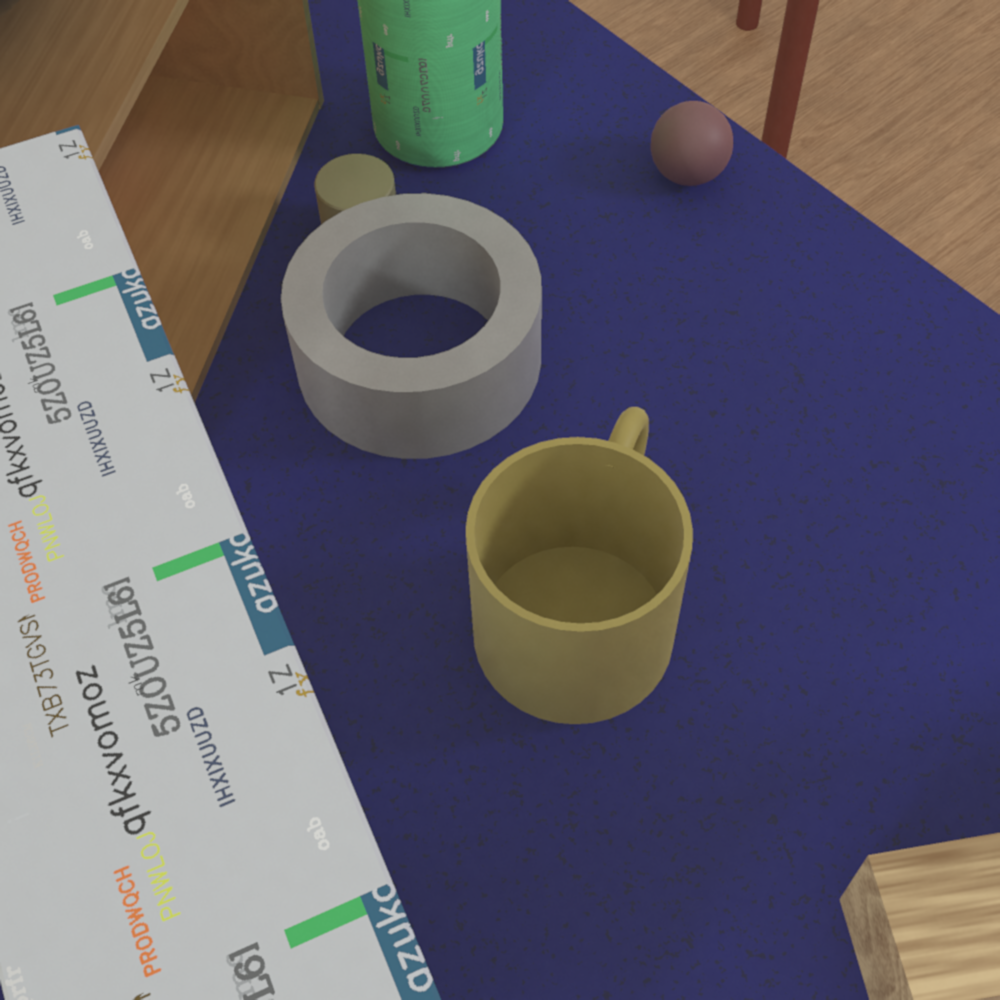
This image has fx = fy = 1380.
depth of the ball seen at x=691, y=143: 0.651 meters.
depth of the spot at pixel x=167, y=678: 0.230 meters.
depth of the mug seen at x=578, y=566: 0.563 meters.
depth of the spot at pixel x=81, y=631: 0.235 meters.
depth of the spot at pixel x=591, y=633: 0.466 meters.
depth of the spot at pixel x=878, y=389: 0.614 meters.
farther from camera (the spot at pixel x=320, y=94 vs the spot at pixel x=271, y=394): The spot at pixel x=320, y=94.
